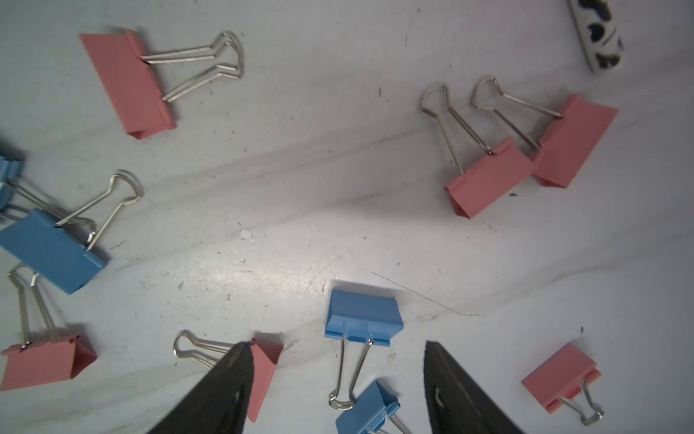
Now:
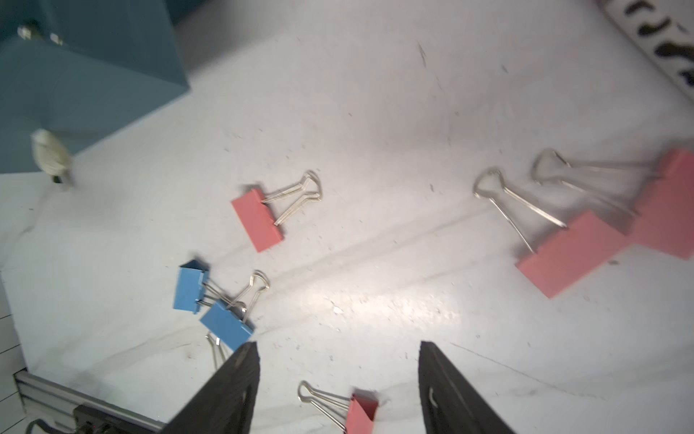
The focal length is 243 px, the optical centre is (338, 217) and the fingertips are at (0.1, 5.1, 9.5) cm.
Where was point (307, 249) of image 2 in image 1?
[211, 146]
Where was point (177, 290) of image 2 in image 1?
out of view
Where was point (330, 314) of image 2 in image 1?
[235, 239]
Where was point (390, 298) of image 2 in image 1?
[314, 220]
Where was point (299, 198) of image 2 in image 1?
[207, 69]
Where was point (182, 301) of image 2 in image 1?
out of view
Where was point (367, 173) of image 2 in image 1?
[308, 56]
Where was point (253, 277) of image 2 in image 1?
[113, 180]
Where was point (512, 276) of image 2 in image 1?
[437, 201]
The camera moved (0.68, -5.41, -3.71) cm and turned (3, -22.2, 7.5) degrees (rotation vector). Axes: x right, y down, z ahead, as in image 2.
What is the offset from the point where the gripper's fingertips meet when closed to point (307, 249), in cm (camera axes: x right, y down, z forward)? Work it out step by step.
In image 1: (211, 146)
Lens distortion: small, but non-square pixels can throw off triangulation
Depth ~ 22.1 cm
Right of the camera ~ -2.8 cm
Down from the camera ~ 2.7 cm
Offset = (right, down, depth) - fingertips = (-2.8, 2.7, 22.1) - (0.1, 5.1, 9.5) = (-2.9, -2.4, 12.6) cm
Between the fingers? no
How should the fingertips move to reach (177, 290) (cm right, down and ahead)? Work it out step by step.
In image 1: out of view, so can't triangulate
Depth ~ 26.1 cm
Right of the camera ~ -17.3 cm
Down from the camera ~ 7.3 cm
Offset = (right, down, depth) - fingertips = (-17.3, 7.3, 26.1) - (0.1, 5.1, 9.5) = (-17.4, 2.2, 16.6) cm
Between the fingers? no
